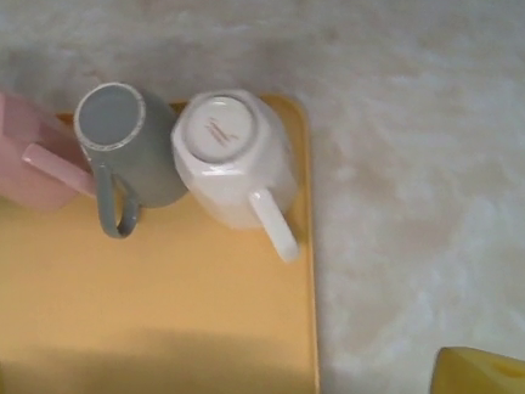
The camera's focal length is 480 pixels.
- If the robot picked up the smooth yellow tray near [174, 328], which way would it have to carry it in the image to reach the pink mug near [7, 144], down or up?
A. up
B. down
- A
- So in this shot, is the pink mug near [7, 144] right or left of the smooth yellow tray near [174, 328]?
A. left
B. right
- A
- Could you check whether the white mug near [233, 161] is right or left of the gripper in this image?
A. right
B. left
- A
